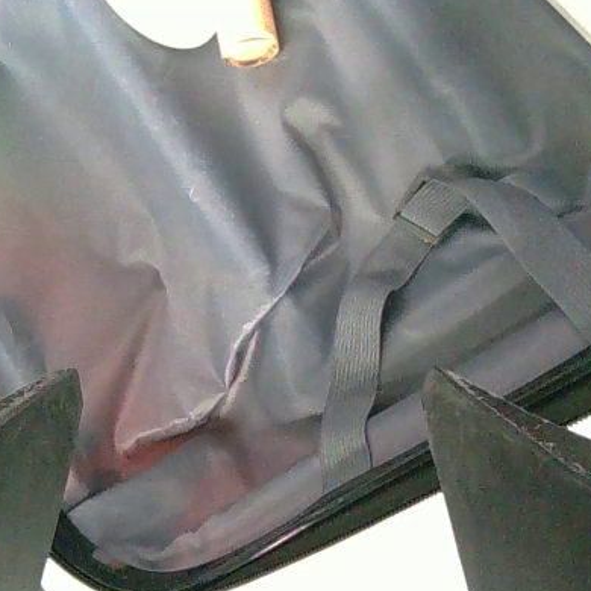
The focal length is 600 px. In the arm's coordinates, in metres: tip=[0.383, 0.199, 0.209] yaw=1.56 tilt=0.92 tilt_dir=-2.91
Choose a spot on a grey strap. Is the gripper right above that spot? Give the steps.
Grey strap: at (362, 340)
Where the gripper would land: (344, 344)
Gap right in the picture ~ 0.009 m
Gap up in the picture ~ 0.002 m
Picture right, in the arm's axes = (cos(yaw), sin(yaw)) = (cos(1.56), sin(1.56)) = (0.011, 1.000)
Picture up, in the arm's axes = (-sin(yaw), cos(yaw)) = (-1.000, 0.011)
Move = gap right * picture right + gap up * picture up = 0.009 * (0.011, 1.000) + 0.002 * (-1.000, 0.011) = (-0.002, 0.009) m
Target = tip + move = (0.383, 0.199) + (-0.002, 0.009) = (0.381, 0.208) m
Length of the move = sqrt((-0.002)**2 + 0.009**2) = 0.009 m
Lined up (within 0.02 m)? 0.009 < 0.02, so yes
